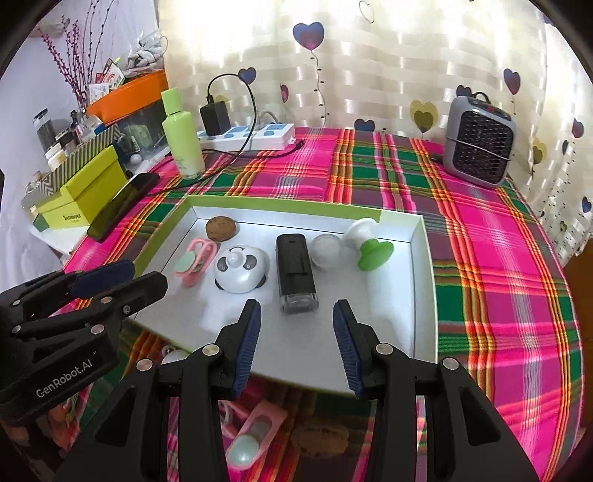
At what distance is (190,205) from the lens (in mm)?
235

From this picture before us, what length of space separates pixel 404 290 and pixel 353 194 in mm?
133

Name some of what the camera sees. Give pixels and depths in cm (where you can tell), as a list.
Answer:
- black lighter-like case (295, 276): 16.4 cm
- small clear jar (325, 252)
- brown cookie (221, 228): 20.7 cm
- white-and-green stand (370, 246): 16.9 cm
- grey fan heater (479, 146)
- pink clip (195, 263): 18.4 cm

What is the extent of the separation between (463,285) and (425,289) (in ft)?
0.20

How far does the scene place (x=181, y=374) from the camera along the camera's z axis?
0.07 m

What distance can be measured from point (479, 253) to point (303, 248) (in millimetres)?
187

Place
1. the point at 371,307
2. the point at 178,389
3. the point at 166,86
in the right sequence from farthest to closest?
1. the point at 166,86
2. the point at 371,307
3. the point at 178,389

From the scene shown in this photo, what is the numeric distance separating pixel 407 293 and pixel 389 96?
0.42 meters

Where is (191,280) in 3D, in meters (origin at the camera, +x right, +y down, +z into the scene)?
(-0.094, 0.028, 0.192)

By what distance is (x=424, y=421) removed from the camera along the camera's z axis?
0.10m

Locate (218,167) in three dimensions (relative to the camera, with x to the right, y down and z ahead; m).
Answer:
(-0.125, -0.134, 0.345)

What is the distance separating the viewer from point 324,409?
0.388ft

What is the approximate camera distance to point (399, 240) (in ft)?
0.65

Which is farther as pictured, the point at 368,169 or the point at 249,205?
the point at 368,169

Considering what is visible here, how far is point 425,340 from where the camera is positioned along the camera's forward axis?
0.12 m

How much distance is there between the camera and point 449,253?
0.19 meters

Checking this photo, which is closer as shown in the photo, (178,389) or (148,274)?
(178,389)

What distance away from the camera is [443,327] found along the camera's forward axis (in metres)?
0.14
